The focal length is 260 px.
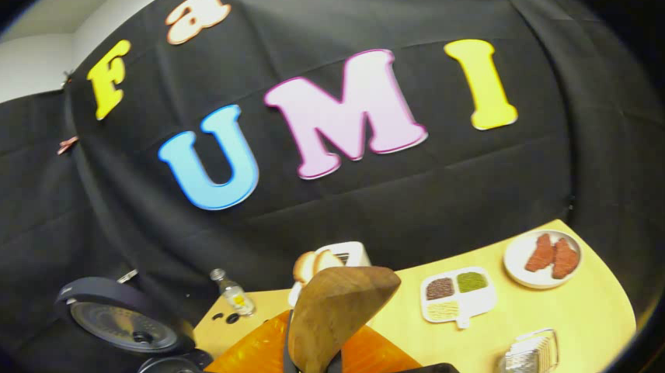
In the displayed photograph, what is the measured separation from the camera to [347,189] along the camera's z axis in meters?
0.680

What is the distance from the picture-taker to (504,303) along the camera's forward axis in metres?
0.362

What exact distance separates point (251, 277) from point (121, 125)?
0.817 metres

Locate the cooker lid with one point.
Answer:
(120, 322)

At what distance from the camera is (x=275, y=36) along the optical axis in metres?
0.570

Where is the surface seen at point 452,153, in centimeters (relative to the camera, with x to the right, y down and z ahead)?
(33.9, -10.7, 63.9)

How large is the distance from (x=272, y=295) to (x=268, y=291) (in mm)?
85

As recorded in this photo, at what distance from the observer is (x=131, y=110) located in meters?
0.644

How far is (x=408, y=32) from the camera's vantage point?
56.0cm

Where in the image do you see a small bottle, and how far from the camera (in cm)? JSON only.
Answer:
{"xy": [234, 292], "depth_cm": 59.0}

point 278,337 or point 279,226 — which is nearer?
point 278,337

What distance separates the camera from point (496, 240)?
2.287ft

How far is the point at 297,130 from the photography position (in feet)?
2.097

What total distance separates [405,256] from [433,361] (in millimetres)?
428

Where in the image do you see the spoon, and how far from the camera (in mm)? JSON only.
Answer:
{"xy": [339, 302], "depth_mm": 78}

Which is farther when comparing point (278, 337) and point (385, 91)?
point (385, 91)

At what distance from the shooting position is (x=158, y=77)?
0.627 meters

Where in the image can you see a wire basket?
(526,359)

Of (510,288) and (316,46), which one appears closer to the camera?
(510,288)

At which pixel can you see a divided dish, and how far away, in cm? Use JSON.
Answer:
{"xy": [460, 292], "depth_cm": 44.9}

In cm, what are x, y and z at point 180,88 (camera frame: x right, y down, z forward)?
(-46.9, -36.3, 62.5)

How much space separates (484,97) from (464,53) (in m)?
0.161
